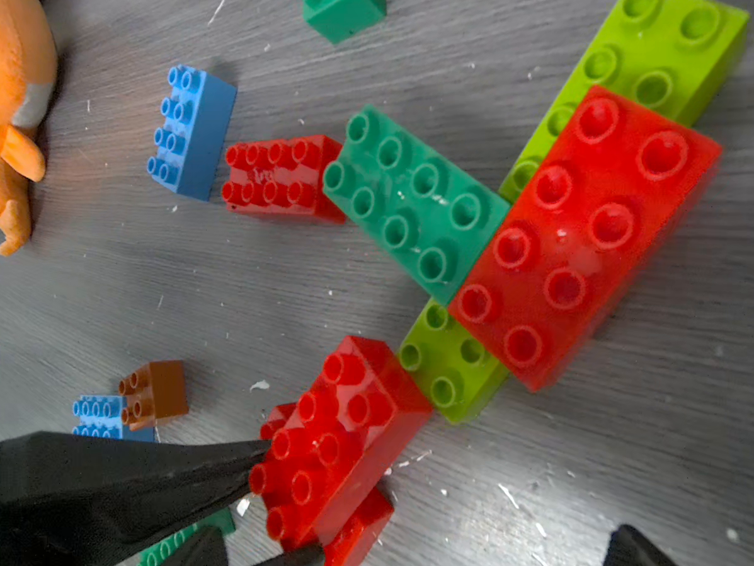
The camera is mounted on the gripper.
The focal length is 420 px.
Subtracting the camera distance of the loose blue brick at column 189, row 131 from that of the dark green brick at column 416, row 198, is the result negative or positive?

negative

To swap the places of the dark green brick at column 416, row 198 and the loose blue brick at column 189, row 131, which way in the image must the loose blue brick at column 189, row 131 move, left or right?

right

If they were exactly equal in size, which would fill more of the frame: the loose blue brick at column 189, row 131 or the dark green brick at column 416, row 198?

the dark green brick

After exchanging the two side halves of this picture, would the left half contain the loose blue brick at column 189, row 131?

no

